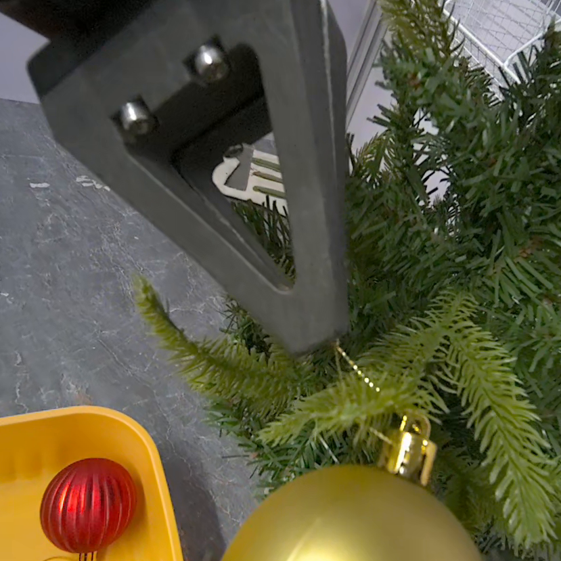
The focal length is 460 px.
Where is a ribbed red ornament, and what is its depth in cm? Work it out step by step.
Position in the image: (88, 503)
Opposite edges: (57, 474), (118, 535)
Size in pixels = √((118 - 57)² + (535 - 474)²) = 86 px
Physical size ≈ 5.4 cm
Depth = focal length × physical size / size in pixels = 460 × 5.4 / 86 = 28.9 cm
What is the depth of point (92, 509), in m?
0.292
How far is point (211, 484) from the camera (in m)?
0.385
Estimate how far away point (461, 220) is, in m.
0.202
